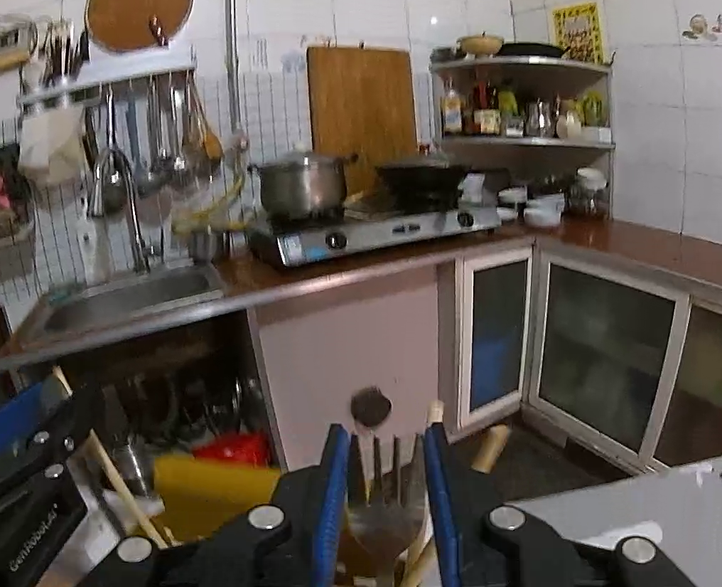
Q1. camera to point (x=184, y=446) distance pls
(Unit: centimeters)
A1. 129.1

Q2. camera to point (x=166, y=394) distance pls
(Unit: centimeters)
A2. 117.3

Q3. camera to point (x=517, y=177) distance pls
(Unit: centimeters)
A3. 187.7

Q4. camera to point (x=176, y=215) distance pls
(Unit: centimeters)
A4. 131.1

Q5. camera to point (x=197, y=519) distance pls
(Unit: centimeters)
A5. 18.0

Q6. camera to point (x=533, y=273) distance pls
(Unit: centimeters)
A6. 134.7

